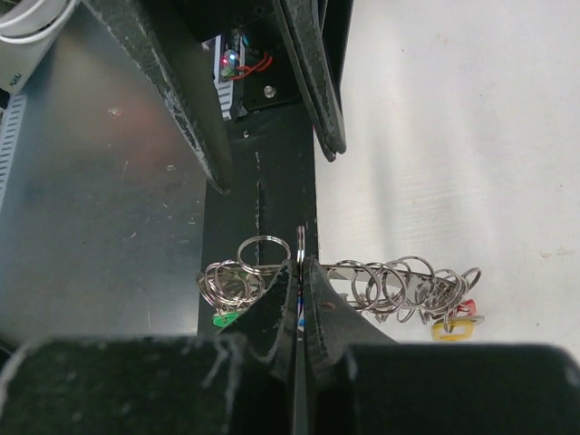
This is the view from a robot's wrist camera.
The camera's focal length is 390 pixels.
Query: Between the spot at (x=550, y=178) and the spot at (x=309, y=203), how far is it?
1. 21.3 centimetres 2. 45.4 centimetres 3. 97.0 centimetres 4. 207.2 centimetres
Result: 1
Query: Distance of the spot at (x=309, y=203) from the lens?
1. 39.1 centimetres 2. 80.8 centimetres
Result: 1
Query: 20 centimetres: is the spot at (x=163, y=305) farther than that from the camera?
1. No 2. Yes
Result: 2
